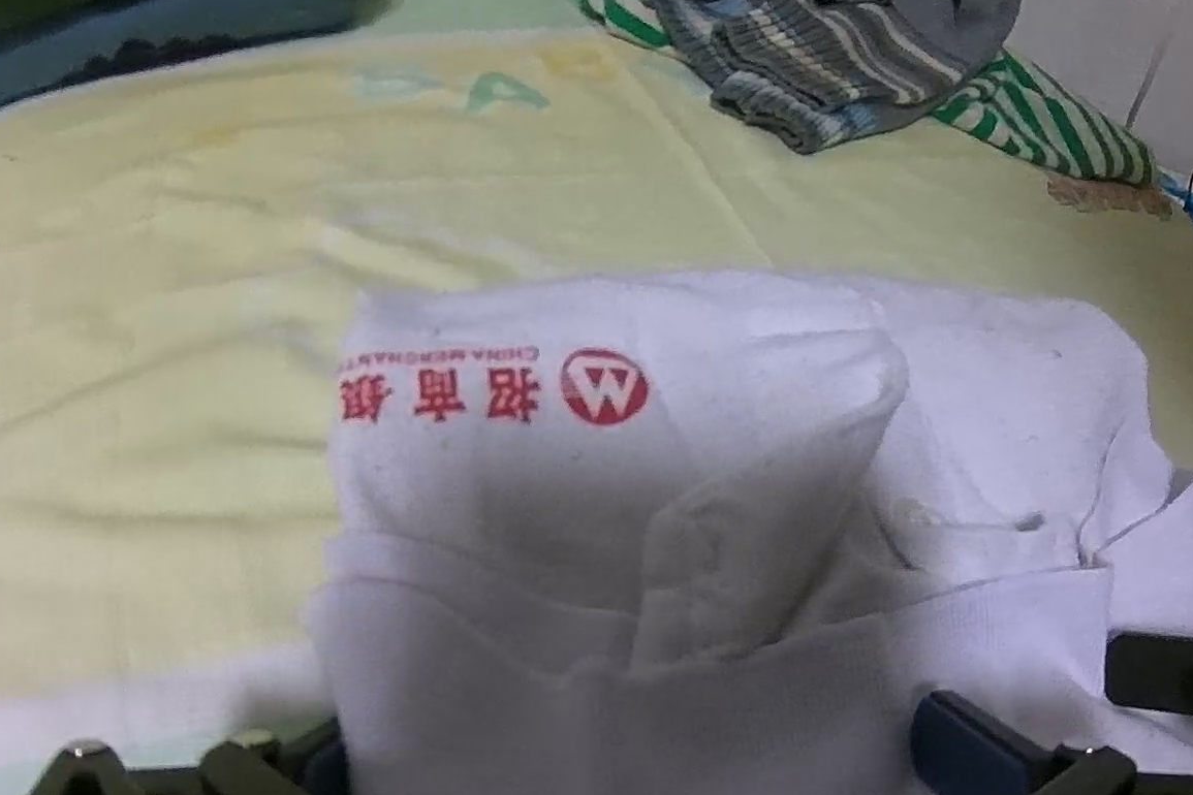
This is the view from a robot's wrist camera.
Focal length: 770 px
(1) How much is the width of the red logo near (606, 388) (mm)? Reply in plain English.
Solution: The real-world width of the red logo near (606, 388) is close to 20 mm.
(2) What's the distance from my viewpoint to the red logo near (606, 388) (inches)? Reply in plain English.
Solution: The red logo near (606, 388) is at a depth of 6.5 in.
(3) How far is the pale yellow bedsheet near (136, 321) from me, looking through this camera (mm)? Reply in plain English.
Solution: Measured from the camera, the pale yellow bedsheet near (136, 321) is 185 mm away.
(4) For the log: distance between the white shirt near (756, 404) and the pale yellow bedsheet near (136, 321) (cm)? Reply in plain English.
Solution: From the white shirt near (756, 404) to the pale yellow bedsheet near (136, 321) it is 18.4 cm.
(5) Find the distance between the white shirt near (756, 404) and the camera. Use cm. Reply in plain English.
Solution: From the lens, the white shirt near (756, 404) is about 16.7 cm away.
